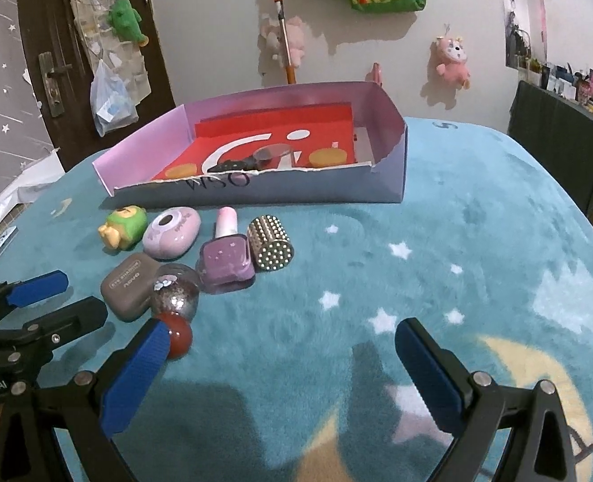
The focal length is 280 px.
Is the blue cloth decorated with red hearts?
No.
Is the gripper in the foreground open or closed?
The gripper is open, with its jaws spread apart.
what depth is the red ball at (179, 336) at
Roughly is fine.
5 inches
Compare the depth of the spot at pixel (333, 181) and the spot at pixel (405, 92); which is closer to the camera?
the spot at pixel (333, 181)
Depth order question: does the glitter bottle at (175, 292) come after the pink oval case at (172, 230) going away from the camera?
no
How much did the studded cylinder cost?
Can't tell from the photo.
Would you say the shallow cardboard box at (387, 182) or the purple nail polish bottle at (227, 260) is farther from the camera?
the shallow cardboard box
